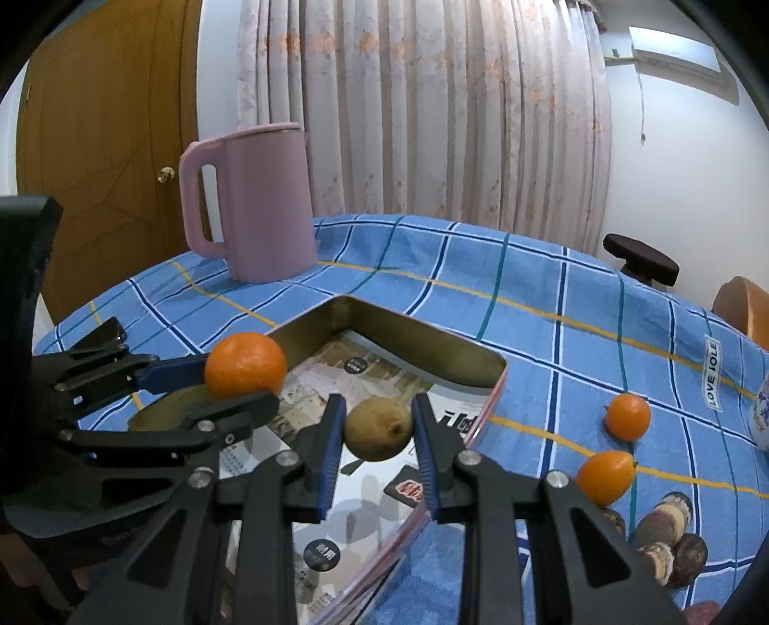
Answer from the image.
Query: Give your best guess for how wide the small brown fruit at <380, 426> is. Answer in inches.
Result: 1.0 inches
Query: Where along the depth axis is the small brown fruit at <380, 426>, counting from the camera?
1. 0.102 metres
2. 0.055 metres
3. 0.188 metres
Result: 1
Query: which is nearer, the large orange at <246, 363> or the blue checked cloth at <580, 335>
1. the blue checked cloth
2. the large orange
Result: 2
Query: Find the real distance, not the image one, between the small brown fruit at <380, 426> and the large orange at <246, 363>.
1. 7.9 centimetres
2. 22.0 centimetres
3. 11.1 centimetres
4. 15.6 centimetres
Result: 1
